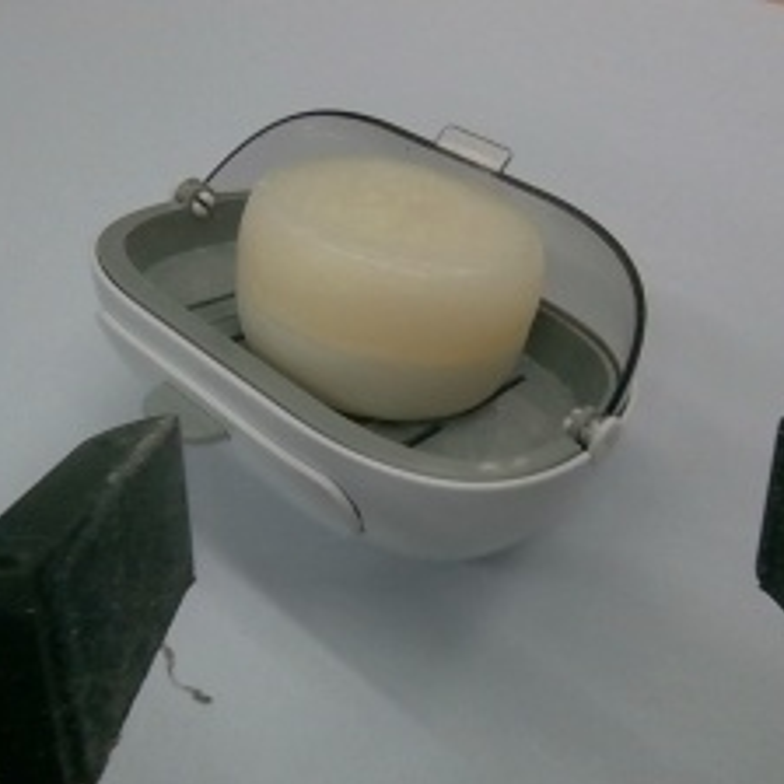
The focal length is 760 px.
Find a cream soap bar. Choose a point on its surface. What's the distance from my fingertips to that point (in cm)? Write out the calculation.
Where the fingertips would meet: pixel (475, 463), depth ≈ 11.2 cm
Cream soap bar: pixel (393, 278), depth ≈ 14.6 cm
Forward = object depth − fingertip depth = 14.6 − 11.2 = 3.4 cm
Right of the fingertips ≈ -1.3 cm
Down from the fingertips ≈ -3.3 cm
Total distance = √(forward² + right² + down²) = √(3.4² + (-1.3)² + (-3.3)²) = 4.9 cm
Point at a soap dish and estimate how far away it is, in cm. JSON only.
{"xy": [376, 449], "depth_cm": 13.7}
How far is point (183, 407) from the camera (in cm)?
15.7
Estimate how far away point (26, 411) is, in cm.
23.2
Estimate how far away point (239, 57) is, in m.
0.325
